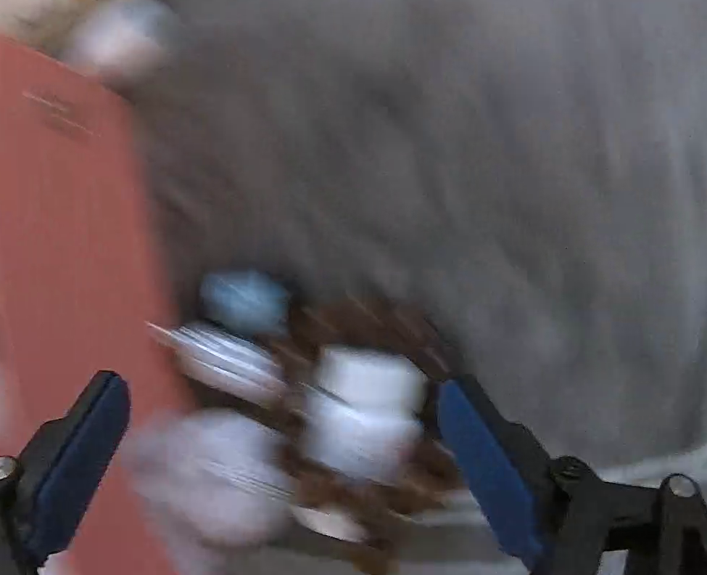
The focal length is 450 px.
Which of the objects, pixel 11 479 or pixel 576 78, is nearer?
pixel 11 479

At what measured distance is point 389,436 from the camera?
0.627ft

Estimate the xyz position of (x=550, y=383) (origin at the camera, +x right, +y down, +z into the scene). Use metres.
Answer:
(0.098, 0.048, 0.200)

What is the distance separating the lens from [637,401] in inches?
7.28

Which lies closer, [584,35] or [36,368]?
[36,368]

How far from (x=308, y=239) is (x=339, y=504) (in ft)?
0.45

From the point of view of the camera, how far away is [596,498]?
68 mm

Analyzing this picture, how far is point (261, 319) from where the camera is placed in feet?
0.74

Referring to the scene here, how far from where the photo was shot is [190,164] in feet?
0.85

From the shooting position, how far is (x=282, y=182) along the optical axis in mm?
240

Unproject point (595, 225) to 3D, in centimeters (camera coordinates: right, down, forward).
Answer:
(11.9, -2.7, 19.2)

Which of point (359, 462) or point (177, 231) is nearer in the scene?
point (359, 462)

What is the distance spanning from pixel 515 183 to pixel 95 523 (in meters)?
0.25

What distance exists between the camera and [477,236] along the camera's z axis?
0.690ft

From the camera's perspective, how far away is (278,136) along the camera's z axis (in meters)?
0.24

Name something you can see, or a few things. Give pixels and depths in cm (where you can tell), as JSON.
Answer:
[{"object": "grey blanket", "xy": [538, 148], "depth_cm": 20.0}, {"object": "pink box", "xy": [81, 279]}, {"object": "white bottle", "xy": [368, 409], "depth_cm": 19.4}]

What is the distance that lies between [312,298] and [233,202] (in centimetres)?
7.5

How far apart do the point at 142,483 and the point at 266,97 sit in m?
0.22
